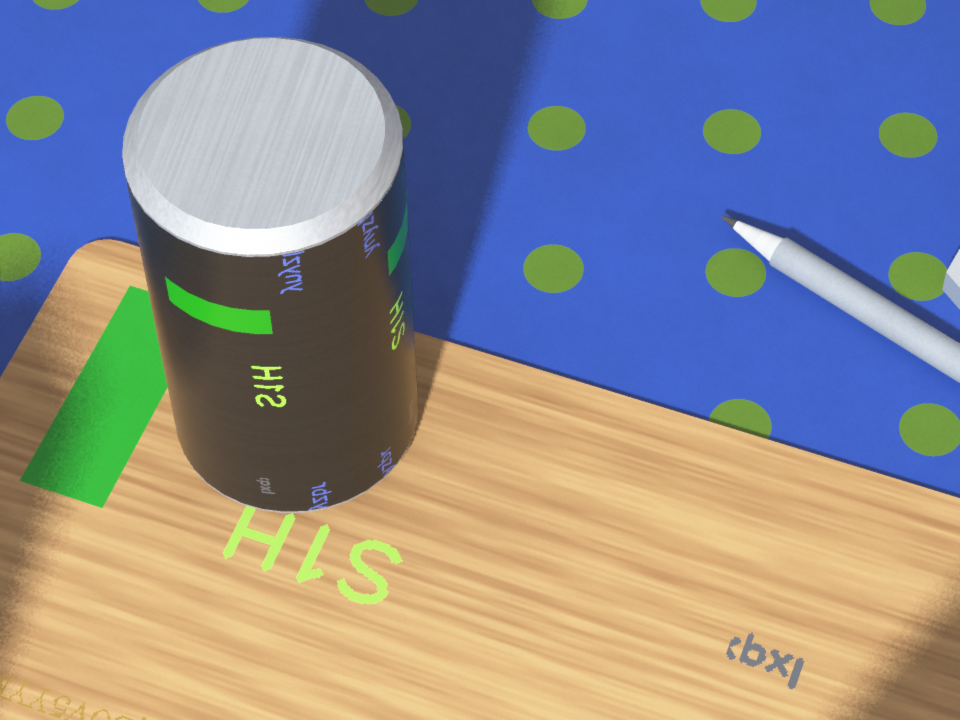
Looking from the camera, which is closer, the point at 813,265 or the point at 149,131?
the point at 149,131

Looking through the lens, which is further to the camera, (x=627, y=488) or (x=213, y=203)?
(x=627, y=488)

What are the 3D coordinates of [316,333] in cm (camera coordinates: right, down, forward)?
(-3.9, -0.6, 61.1)

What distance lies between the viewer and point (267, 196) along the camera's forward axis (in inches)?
23.09

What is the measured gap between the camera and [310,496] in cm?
67.0

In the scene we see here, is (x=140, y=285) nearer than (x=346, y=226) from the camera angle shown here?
No

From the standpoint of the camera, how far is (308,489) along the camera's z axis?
0.67 m

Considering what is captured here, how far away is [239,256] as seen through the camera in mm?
583

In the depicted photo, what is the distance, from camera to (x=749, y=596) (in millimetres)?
665

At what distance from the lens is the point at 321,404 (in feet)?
2.09

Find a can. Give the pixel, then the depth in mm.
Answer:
[278, 268], 587 mm

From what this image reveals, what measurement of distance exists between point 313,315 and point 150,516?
0.340 feet

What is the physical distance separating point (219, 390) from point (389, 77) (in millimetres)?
169

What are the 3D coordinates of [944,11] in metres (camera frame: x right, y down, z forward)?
(0.142, -0.107, 0.783)

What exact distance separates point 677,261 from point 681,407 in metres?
0.05

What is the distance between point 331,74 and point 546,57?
0.582 feet

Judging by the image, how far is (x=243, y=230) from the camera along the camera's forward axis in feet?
1.91

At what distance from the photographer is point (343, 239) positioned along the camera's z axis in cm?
58.8
